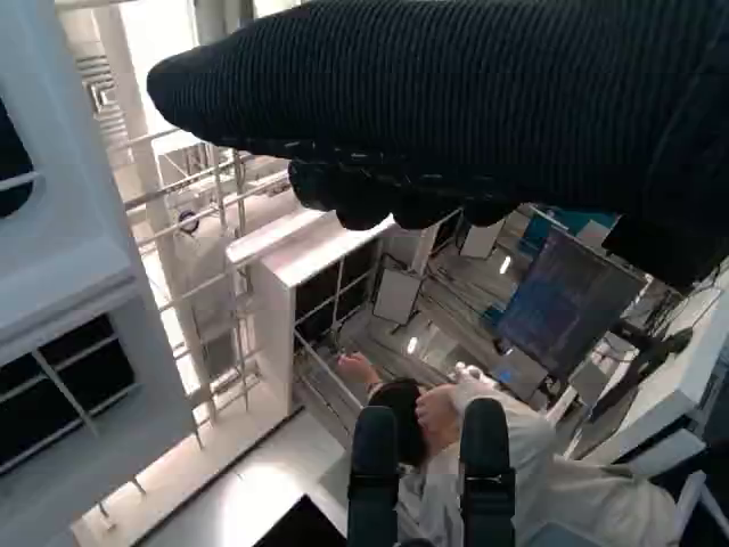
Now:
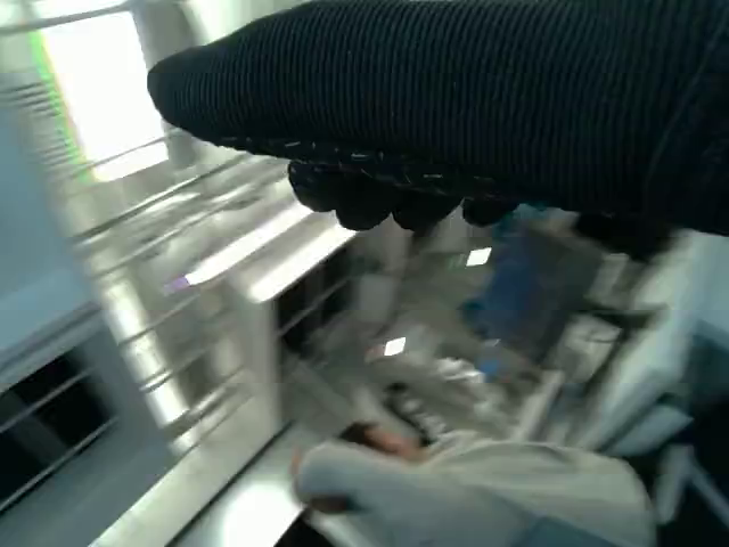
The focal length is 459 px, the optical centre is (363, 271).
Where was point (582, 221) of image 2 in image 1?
[614, 240]
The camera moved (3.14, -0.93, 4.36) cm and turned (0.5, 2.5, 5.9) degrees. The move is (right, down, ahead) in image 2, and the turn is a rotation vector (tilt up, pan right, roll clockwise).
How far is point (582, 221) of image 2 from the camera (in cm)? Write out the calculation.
In image 1: (614, 240)
Lens distortion: small
With the camera's turn undone = (614, 240) rotated by (-0.5, -2.5, -5.9) degrees = (584, 221)
Parallax in x = 584 - 582 = 2 px, too small to triangulate
Depth: about 178.5 cm
